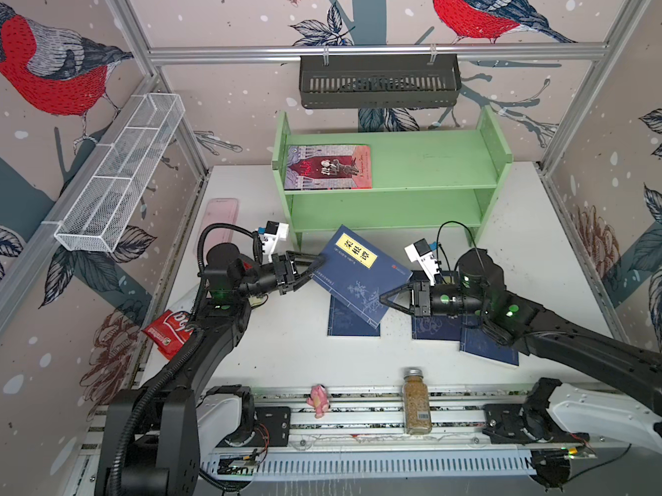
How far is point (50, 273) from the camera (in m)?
0.672
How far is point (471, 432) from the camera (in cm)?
74.3
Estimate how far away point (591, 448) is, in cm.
70.3
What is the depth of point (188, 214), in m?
1.169
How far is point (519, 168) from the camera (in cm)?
122.2
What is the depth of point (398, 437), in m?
0.733
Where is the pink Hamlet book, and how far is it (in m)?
(306, 168), 0.838 m
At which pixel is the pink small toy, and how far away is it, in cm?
(319, 399), 75.9 cm
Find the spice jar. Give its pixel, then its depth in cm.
(416, 413), 71.4 cm
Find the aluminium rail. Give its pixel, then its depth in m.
(357, 421), 0.763 m
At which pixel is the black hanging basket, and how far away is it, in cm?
(341, 84), 107.3 cm
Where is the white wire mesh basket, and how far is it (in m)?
(96, 223), 0.704 m
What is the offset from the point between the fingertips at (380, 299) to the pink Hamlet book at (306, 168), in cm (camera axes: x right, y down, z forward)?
-16.3, -26.9, 12.7
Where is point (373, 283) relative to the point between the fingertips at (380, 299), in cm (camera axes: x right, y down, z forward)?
-1.4, -2.7, 1.5
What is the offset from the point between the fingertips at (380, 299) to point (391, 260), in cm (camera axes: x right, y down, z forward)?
2.3, -7.3, 1.6
